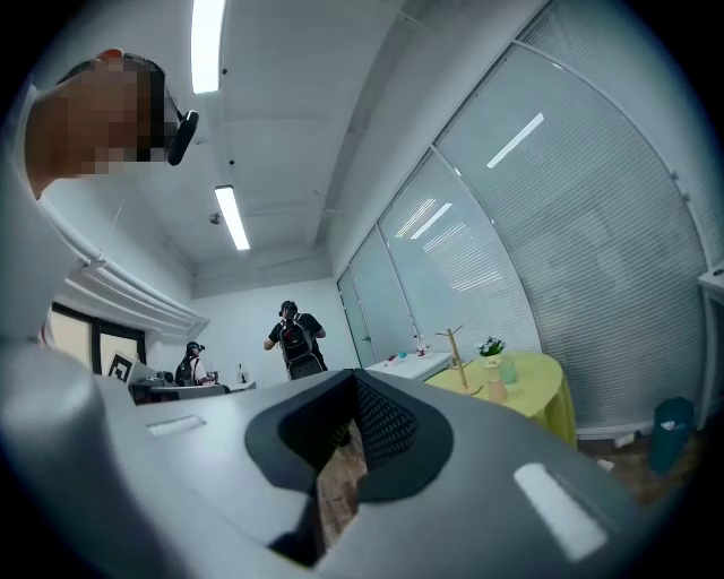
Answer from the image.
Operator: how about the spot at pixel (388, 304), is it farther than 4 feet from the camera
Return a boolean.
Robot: True
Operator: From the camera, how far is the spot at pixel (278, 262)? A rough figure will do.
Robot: Approximately 12 feet.
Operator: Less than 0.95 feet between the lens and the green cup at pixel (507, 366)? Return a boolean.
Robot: False
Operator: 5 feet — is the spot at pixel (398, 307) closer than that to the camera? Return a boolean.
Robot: False
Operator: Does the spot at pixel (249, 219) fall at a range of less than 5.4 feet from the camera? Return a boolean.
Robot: False
